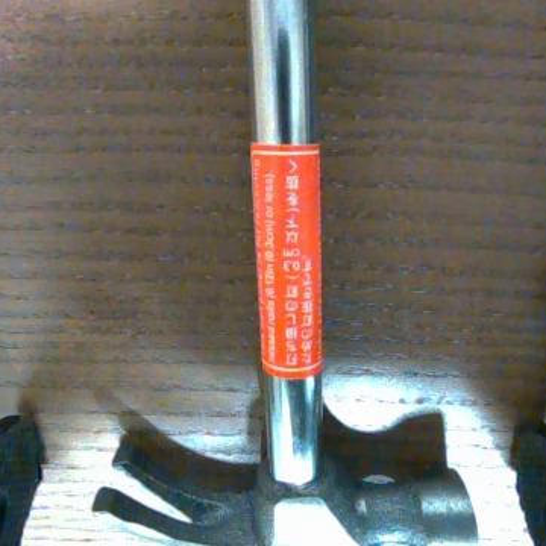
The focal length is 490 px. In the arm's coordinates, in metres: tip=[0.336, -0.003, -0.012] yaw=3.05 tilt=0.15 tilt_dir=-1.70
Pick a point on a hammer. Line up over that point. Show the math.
Hammer: at (305, 502)
Where the gripper would land: (276, 447)
Gap right in the image ≈ 0.005 m
Gap up in the image ≈ -0.001 m
Image right, in the arm's axes = (cos(yaw), sin(yaw)) = (cos(3.05), sin(3.05)) = (-0.996, 0.091)
Image up, in the arm's axes = (-sin(yaw), cos(yaw)) = (-0.091, -0.996)
Move = gap right × image right + gap up × image up = 0.005 × (-0.996, 0.091) + (-0.001) × (-0.091, -0.996) = (-0.005, 0.001) m
Target = tip + move = (0.336, -0.003) + (-0.005, 0.001) = (0.331, -0.002) m
Length of the move = √((-0.005)² + 0.001²) = 0.005 m
Already lined up (within 0.02 m)? 0.005 < 0.02, so yes
